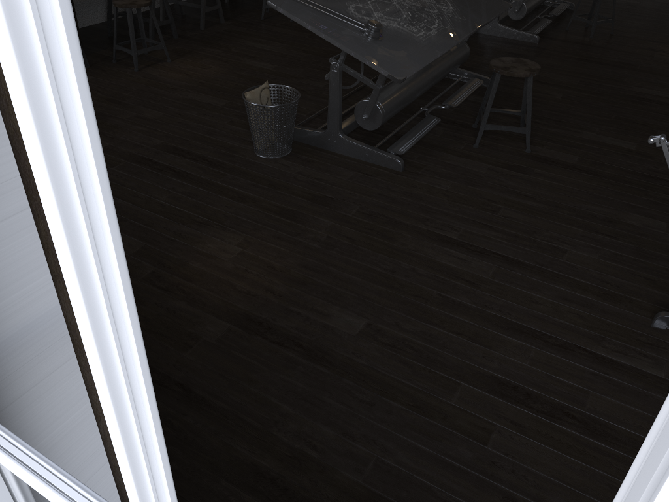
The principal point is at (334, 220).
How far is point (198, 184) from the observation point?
10.9ft

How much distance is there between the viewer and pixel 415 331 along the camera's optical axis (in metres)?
2.38

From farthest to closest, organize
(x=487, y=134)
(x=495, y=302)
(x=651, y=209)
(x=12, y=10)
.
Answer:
1. (x=487, y=134)
2. (x=651, y=209)
3. (x=495, y=302)
4. (x=12, y=10)

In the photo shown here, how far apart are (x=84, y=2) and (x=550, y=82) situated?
14.9ft

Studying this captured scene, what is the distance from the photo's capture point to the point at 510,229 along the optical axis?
119 inches

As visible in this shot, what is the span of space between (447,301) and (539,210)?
1.00m

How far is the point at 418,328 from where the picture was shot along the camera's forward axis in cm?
239

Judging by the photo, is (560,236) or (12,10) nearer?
(12,10)

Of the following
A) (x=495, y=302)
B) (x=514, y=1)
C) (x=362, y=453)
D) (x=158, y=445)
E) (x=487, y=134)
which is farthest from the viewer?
(x=514, y=1)

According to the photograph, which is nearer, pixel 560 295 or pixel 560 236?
pixel 560 295

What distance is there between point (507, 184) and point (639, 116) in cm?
166

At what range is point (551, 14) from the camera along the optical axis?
21.7 ft

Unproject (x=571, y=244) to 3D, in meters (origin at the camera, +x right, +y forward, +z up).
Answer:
(1.20, 2.92, -0.12)

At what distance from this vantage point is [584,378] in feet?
7.18

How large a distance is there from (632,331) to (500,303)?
539mm

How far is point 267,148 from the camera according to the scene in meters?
3.57

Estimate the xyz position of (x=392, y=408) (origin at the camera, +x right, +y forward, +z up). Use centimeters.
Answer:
(20, 205, -67)

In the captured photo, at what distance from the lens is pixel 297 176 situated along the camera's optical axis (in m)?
3.43

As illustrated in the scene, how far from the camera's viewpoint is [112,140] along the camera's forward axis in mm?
3759

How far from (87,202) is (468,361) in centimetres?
214

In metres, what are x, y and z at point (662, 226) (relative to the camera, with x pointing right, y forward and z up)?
(1.76, 3.09, -0.03)

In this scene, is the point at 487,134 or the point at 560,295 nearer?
the point at 560,295

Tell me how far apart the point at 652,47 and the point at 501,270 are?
4457mm
